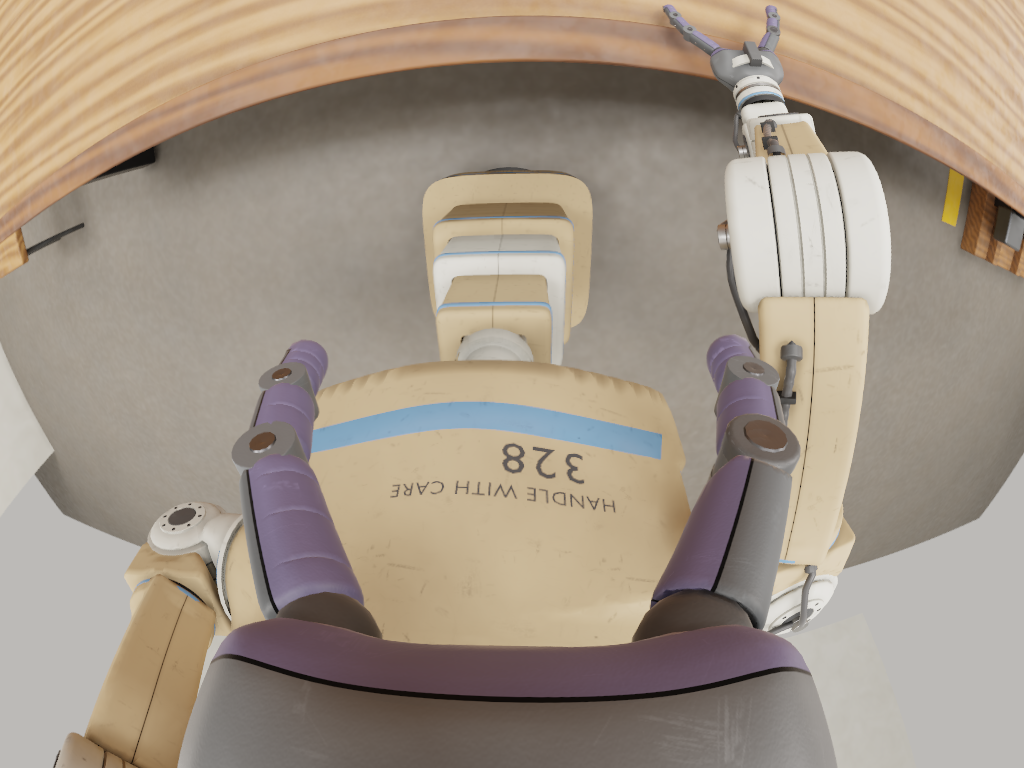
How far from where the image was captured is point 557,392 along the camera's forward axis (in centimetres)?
39.9

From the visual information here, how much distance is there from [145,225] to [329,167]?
1040mm

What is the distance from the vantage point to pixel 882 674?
2.73 m

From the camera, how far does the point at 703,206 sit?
4.182 ft

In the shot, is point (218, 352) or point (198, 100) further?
point (218, 352)

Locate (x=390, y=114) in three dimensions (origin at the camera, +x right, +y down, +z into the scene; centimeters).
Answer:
(-40.2, -89.1, 113.6)

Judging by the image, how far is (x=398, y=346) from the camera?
1619mm

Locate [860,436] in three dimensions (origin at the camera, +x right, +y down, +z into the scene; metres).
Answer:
(2.061, 0.310, 1.842)

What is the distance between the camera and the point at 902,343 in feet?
4.93

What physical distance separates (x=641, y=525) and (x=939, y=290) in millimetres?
2448

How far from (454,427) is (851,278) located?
12.08 inches

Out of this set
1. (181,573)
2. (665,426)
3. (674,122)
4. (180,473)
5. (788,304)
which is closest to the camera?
(788,304)

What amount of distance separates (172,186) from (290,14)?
1.41 meters

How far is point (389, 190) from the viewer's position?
1283 millimetres

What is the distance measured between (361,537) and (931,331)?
272.1cm

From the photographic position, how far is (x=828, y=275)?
0.15 metres

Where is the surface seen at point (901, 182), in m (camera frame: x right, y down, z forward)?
(1.693, -0.876, 1.084)

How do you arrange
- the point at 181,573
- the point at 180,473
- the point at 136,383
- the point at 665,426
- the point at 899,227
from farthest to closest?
the point at 180,473, the point at 136,383, the point at 899,227, the point at 665,426, the point at 181,573

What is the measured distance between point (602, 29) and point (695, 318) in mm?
1283

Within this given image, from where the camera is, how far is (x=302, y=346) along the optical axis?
0.423ft

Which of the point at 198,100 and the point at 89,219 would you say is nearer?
the point at 198,100

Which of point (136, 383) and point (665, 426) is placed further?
point (136, 383)

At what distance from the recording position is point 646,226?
4.369 ft
